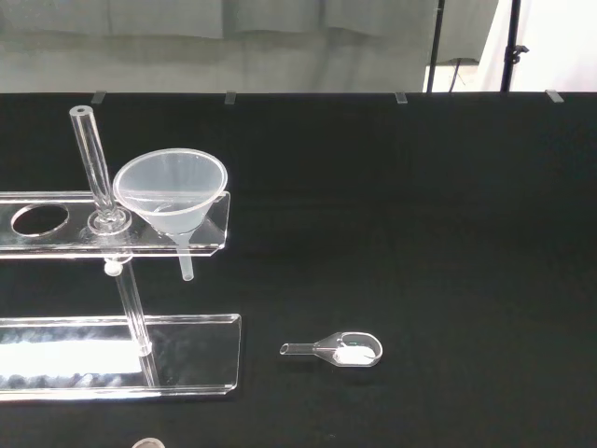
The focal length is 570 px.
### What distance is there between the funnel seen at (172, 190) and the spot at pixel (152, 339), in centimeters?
~19.5 cm

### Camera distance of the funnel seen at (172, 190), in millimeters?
~498 mm

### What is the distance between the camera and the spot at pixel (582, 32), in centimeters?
~112.1 cm

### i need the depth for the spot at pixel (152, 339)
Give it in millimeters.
~611 mm

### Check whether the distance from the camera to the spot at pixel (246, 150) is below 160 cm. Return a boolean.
True

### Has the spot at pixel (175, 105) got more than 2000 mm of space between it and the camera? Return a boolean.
False

